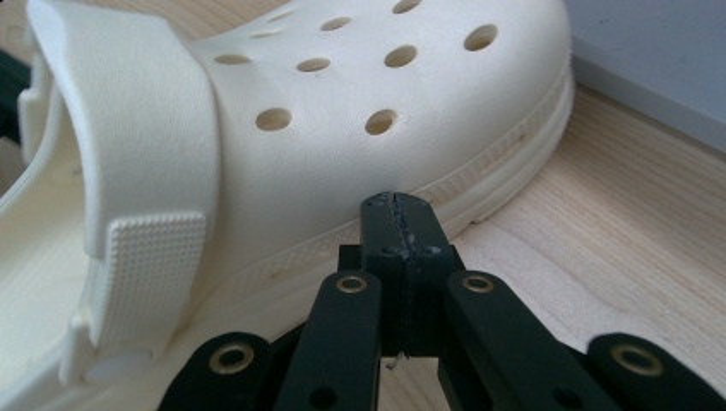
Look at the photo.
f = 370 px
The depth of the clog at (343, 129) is 9.1 cm.
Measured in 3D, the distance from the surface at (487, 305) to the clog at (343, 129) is 5.2 cm.
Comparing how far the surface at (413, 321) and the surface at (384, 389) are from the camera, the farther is the surface at (384, 389).
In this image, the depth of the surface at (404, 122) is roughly 9.5 cm.
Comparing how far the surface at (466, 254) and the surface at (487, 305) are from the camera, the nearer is the surface at (487, 305).
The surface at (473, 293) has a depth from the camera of 6.9 cm.
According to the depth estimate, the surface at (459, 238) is 14.0 cm from the camera.
